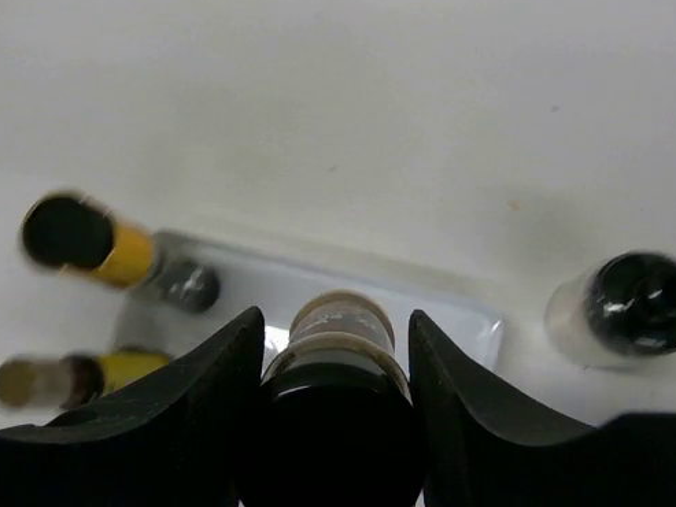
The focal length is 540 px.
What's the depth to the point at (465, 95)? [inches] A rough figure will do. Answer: 17 in
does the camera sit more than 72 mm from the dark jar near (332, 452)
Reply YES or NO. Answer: YES
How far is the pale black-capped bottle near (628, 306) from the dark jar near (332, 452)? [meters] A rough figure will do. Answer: 0.23 m
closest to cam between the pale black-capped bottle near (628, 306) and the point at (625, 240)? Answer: the pale black-capped bottle near (628, 306)
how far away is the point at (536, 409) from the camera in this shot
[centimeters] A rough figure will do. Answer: 8 cm
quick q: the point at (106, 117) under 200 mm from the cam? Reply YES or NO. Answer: NO
